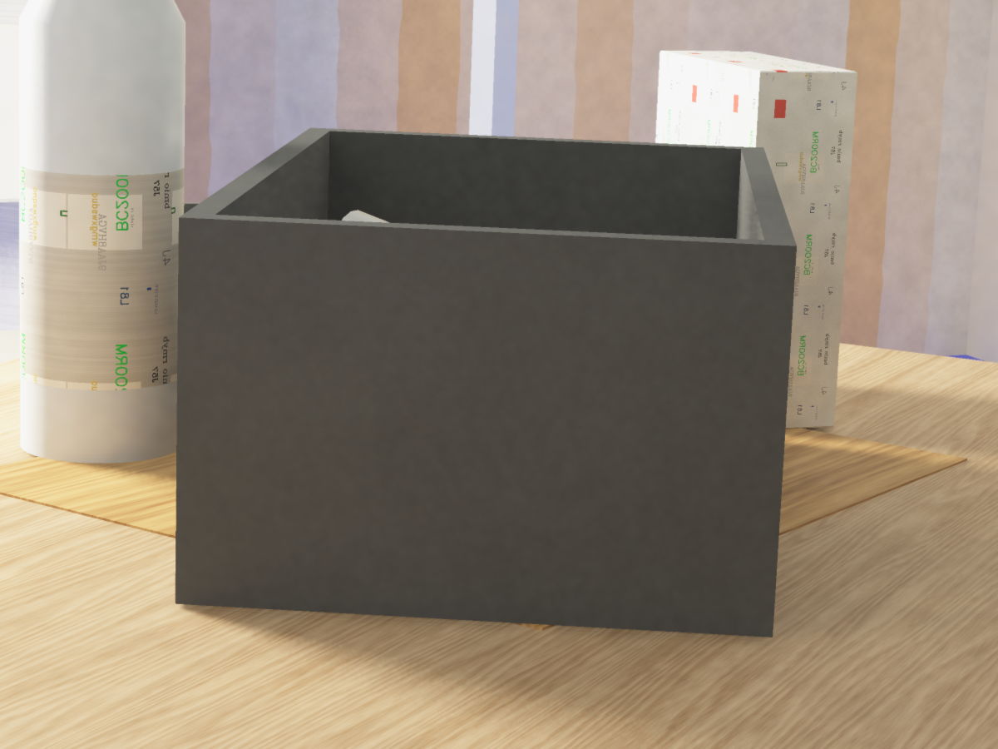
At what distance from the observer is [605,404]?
1.029 meters

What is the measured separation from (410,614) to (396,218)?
15.34 inches

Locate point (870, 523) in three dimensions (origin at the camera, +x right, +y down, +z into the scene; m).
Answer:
(0.190, 0.076, 1.242)

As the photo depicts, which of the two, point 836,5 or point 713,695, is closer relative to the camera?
point 713,695

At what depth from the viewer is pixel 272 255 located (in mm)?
1026

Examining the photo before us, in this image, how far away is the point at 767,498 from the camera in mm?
1032

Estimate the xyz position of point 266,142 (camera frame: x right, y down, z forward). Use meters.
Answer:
(-0.464, -0.462, 4.844)

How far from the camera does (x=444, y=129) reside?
4.997 metres

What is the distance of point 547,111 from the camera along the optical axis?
508.5 centimetres

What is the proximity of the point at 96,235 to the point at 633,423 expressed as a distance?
1.234ft

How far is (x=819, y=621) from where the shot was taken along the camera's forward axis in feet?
3.524

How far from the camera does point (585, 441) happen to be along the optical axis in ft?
3.389

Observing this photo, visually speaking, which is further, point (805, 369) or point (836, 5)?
point (836, 5)

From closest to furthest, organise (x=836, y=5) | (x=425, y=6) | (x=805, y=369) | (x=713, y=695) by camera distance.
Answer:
(x=713, y=695) → (x=805, y=369) → (x=425, y=6) → (x=836, y=5)

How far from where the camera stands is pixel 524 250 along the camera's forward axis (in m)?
1.018

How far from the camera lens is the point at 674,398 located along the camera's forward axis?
40.41 inches

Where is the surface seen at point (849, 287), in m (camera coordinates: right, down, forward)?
(0.791, -0.196, 5.482)

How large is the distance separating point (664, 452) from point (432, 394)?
10.1 centimetres

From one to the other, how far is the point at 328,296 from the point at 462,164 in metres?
0.368

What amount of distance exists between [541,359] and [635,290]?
49 mm

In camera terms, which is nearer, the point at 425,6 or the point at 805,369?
the point at 805,369

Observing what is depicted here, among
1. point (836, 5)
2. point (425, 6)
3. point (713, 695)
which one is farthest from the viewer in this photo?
point (836, 5)

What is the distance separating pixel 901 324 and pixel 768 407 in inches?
181.44
